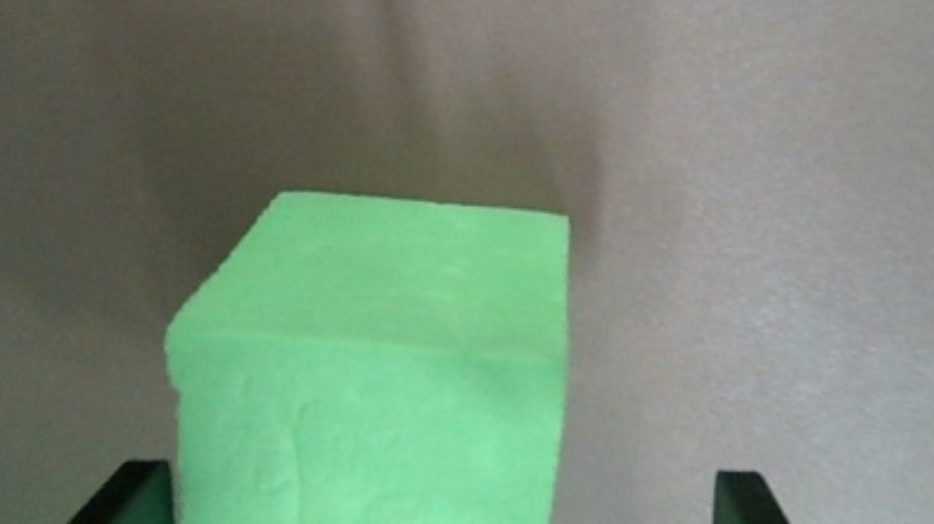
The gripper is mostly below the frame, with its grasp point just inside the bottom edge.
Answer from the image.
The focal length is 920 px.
Gripper needs to face the green cube near [378, 432]. What's the shift across and up/down? Spell it out. -> Left by eight millimetres / up by twenty-six millimetres.
